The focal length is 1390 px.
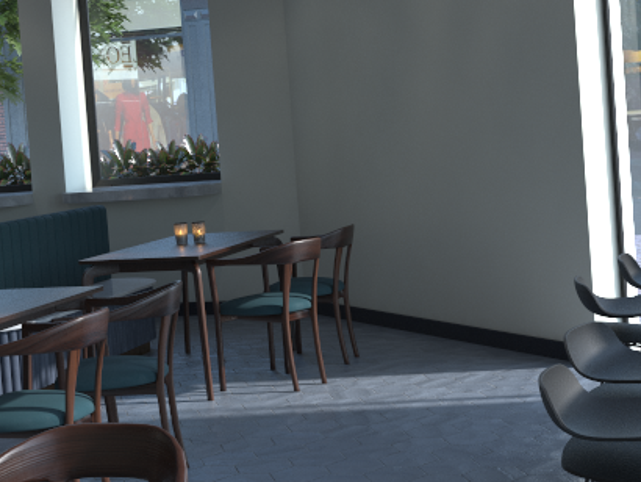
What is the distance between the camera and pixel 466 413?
6510 mm

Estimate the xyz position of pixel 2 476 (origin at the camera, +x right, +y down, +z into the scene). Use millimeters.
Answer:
(-670, 494, 2935)

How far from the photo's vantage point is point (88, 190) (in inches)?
425

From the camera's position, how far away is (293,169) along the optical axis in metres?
10.3

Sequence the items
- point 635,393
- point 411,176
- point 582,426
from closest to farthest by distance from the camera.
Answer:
point 582,426
point 635,393
point 411,176

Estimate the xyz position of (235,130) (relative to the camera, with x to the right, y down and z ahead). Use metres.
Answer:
(-0.64, -0.83, 10.38)

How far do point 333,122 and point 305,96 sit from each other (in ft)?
1.44

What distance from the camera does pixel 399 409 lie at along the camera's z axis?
6.71 metres

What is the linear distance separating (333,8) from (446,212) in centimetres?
184

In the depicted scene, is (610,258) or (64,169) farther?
(64,169)

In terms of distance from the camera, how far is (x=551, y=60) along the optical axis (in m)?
7.52

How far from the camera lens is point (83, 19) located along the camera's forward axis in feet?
36.6

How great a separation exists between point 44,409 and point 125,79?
6.54 meters

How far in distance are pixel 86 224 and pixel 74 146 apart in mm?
2117

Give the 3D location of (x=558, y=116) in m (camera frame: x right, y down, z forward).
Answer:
(1.29, -0.68, 7.51)

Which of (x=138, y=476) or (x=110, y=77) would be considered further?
(x=110, y=77)

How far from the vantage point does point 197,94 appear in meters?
11.0

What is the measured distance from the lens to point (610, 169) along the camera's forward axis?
7.46 metres

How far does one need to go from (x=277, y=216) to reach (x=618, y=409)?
744 cm

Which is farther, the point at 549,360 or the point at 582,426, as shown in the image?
the point at 549,360

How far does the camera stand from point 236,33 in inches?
405

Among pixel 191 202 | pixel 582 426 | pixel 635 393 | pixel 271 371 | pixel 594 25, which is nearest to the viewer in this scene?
pixel 582 426

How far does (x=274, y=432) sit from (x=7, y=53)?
604 cm
